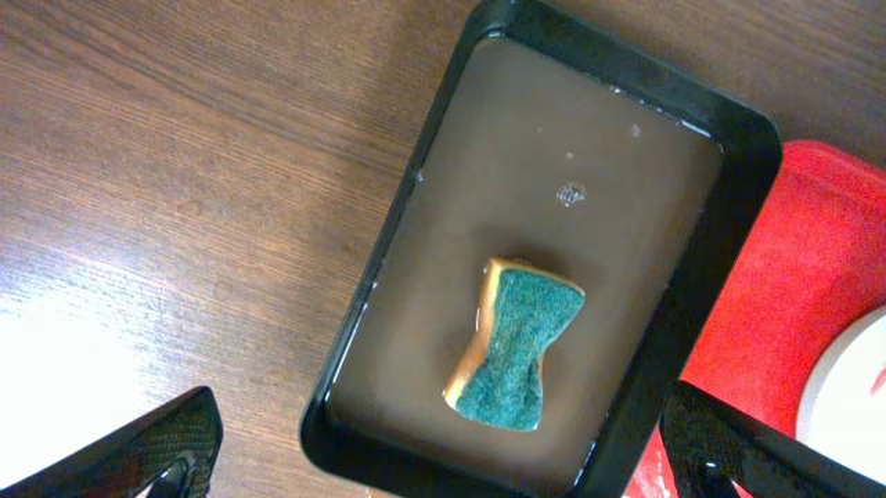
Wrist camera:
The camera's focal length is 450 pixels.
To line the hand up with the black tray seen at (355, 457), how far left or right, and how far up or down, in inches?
left: 2.0 inches, down: 6.1 inches
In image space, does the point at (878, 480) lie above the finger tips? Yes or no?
no
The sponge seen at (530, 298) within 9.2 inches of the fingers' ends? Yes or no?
yes
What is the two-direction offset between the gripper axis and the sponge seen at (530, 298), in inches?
right: 1.9 inches, down: 2.4 inches
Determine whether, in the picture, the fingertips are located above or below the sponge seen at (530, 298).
below
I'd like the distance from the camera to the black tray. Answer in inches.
10.4 inches
